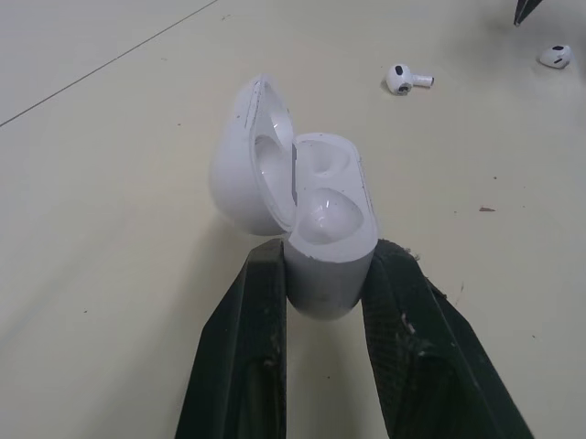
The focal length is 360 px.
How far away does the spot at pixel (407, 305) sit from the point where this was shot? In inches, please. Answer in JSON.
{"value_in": 2.6}
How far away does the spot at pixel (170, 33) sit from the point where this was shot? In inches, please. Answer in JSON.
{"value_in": 10.5}
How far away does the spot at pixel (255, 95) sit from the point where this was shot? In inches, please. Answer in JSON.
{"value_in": 3.5}
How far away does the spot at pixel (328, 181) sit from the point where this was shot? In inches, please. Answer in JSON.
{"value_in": 3.6}
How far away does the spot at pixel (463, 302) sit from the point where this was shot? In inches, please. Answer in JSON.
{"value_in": 5.5}
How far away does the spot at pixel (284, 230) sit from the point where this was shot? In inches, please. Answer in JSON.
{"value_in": 3.1}
